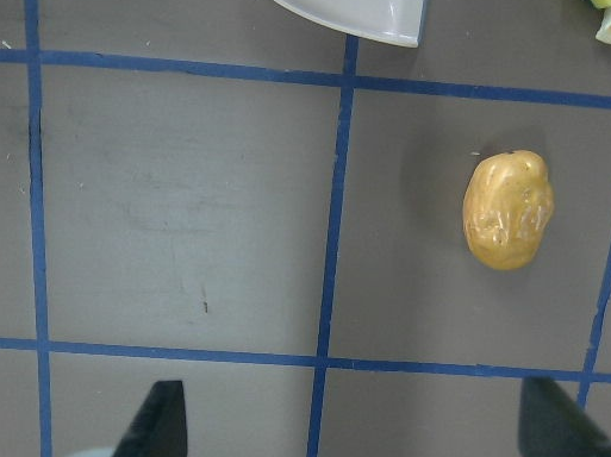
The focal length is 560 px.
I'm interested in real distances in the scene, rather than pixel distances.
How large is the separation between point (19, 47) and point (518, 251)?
0.406 meters

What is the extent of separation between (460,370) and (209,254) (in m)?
0.242

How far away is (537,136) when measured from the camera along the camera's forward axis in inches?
17.50

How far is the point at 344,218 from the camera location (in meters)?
0.456

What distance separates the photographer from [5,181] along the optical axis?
444 mm

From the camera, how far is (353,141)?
0.442 m

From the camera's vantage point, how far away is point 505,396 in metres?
0.494

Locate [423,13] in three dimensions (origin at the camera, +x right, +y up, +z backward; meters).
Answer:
(0.088, 0.160, -0.419)

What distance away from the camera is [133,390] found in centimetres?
48.5

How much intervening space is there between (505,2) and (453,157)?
0.120 metres

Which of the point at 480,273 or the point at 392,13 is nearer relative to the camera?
the point at 392,13

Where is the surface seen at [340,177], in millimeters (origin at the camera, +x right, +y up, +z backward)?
(28, 41, -448)

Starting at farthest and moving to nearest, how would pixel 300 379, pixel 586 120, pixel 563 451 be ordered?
pixel 300 379
pixel 586 120
pixel 563 451

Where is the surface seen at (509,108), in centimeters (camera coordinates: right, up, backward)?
(16.0, 9.4, -43.9)

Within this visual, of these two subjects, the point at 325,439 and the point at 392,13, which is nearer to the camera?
the point at 392,13

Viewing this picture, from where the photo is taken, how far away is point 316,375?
48.5 centimetres

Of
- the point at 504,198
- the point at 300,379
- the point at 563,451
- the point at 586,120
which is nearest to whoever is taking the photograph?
the point at 563,451

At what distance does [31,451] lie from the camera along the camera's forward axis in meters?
0.497

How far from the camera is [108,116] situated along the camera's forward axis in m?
0.435

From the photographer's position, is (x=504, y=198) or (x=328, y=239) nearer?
(x=504, y=198)

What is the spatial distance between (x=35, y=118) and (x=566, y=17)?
0.414 meters

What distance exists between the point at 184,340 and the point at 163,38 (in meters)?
0.245

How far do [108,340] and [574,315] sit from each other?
40.2 cm
